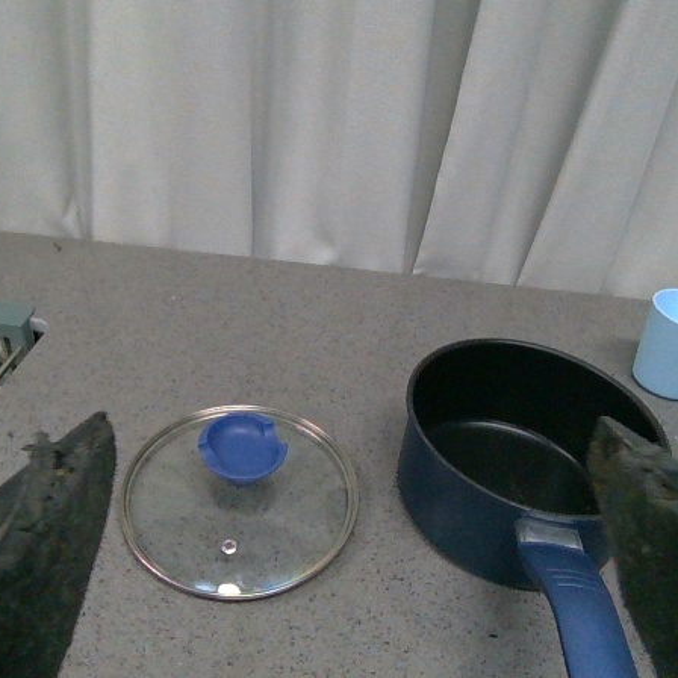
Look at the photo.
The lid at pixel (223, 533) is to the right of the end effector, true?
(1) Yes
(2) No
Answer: (2)
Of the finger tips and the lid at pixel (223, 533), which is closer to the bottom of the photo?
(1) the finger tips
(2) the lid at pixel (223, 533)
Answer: (2)
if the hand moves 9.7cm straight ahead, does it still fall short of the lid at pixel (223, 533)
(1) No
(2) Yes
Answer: (2)
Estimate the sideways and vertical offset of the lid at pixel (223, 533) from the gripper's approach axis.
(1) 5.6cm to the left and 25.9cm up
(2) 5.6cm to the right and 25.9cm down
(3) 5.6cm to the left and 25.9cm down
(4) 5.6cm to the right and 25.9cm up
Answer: (3)
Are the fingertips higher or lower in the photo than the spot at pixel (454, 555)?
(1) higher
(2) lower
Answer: (1)
